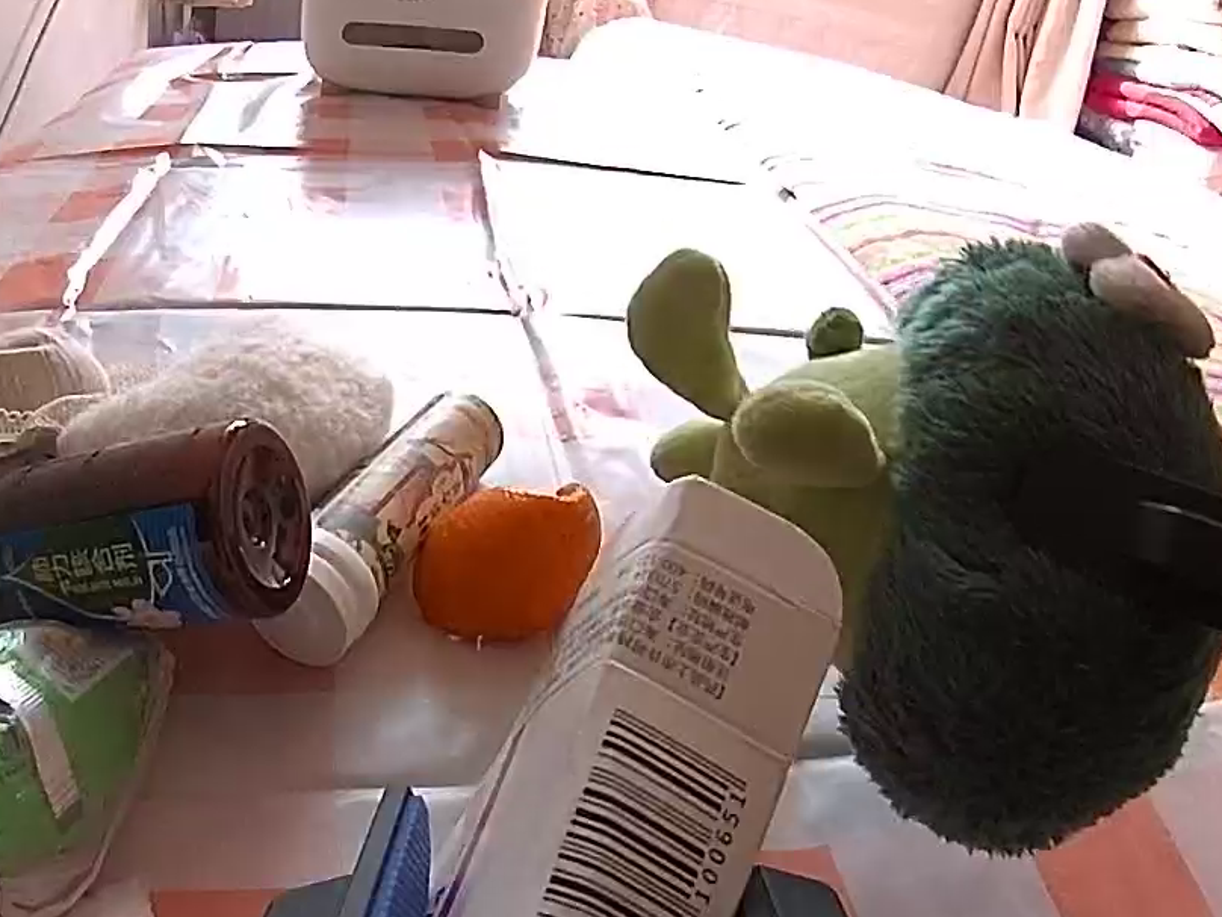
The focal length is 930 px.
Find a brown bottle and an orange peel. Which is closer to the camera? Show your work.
Brown bottle: at (130, 551), depth ≈ 17.6 cm
Orange peel: at (508, 559), depth ≈ 23.9 cm
Compare the depths: 17.6 < 23.9
Closer: brown bottle
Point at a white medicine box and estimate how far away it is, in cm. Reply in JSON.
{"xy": [629, 816], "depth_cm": 8.9}
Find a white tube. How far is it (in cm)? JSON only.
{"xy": [387, 513], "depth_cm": 23.8}
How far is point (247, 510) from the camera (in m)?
0.183
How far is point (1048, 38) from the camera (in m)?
2.148
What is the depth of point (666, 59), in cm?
110.7
